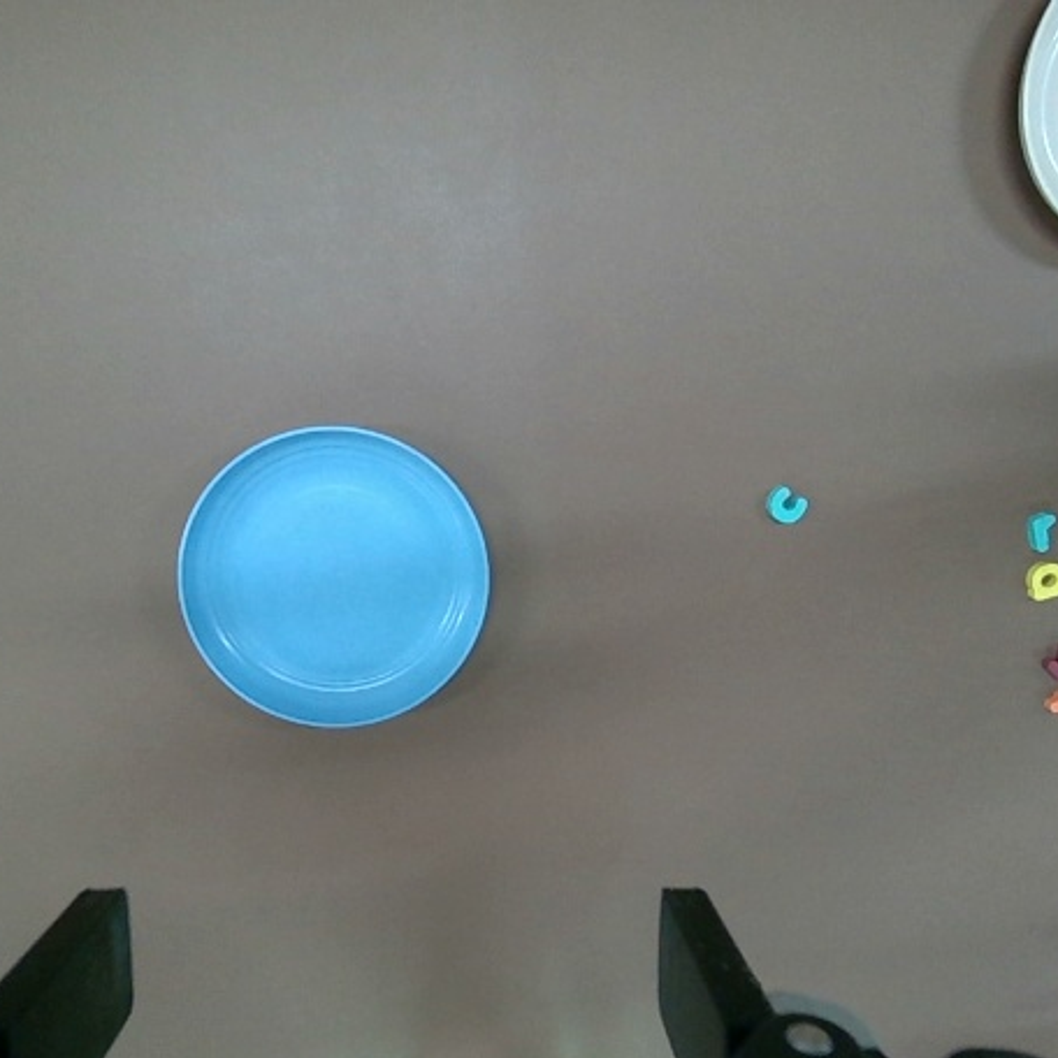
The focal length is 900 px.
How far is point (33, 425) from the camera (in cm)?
56.7
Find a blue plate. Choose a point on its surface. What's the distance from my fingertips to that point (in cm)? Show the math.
Where the fingertips would meet: pixel (398, 906), depth ~ 16.4 cm
Blue plate: pixel (335, 576), depth ~ 59.8 cm
Ahead = object depth - fingertip depth = 59.8 - 16.4 = 43.4 cm
Right of the fingertips ~ -6.9 cm
Down from the fingertips ~ -5.6 cm
Distance = sqrt(ahead**2 + right**2 + down**2) = sqrt(43.4**2 + (-6.9)**2 + (-5.6)**2) = 44.3 cm
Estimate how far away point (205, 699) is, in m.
0.615
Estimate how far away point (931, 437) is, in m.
0.604
